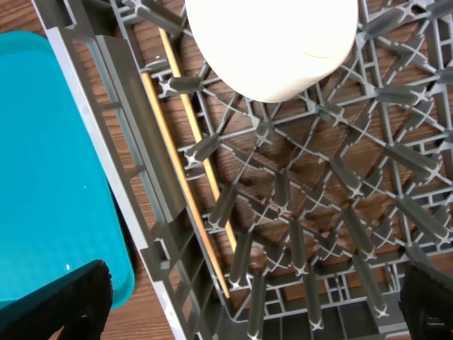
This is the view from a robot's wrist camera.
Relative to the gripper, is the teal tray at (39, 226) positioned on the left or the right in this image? Left.
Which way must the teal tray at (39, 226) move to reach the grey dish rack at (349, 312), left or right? Right.
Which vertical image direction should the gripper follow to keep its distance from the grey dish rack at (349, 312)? Up.
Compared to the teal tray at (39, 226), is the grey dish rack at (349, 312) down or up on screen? Down.
